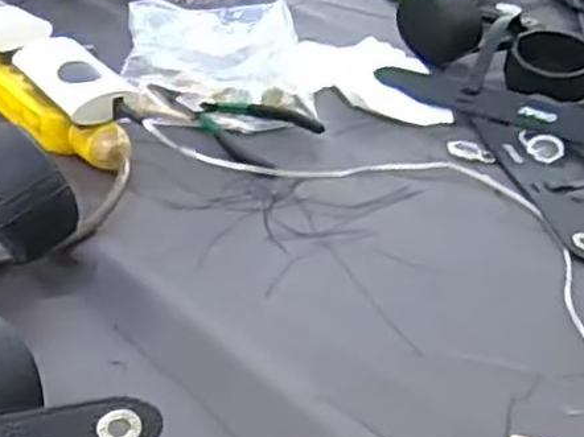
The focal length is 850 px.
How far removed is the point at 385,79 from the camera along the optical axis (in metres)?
0.720

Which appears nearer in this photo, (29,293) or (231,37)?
(29,293)

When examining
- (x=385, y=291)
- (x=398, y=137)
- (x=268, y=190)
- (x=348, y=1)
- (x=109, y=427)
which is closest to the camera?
(x=109, y=427)

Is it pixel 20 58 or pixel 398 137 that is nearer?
pixel 20 58

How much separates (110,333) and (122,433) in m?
0.126

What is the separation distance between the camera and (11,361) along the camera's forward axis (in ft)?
1.135

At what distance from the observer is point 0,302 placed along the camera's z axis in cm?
45.4

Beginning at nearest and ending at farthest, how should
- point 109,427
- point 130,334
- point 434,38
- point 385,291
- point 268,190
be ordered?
1. point 109,427
2. point 130,334
3. point 385,291
4. point 268,190
5. point 434,38

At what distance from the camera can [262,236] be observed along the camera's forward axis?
54.8 cm

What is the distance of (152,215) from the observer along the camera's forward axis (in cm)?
54.9

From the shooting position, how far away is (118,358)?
44.0cm

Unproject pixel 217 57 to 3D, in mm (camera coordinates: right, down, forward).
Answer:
(-61, -131, 681)

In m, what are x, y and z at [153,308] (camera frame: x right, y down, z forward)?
(-0.078, 0.051, 0.476)

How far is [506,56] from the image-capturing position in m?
0.791

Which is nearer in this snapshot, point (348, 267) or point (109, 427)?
point (109, 427)

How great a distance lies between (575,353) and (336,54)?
0.365 m

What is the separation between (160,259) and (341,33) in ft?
1.286

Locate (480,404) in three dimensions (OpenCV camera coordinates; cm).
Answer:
(9.6, 9.5, 44.5)

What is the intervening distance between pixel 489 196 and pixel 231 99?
214 millimetres

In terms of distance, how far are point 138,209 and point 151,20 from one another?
20.4cm

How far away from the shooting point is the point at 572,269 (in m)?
0.552

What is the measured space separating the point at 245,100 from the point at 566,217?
0.840 feet

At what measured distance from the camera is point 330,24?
845mm
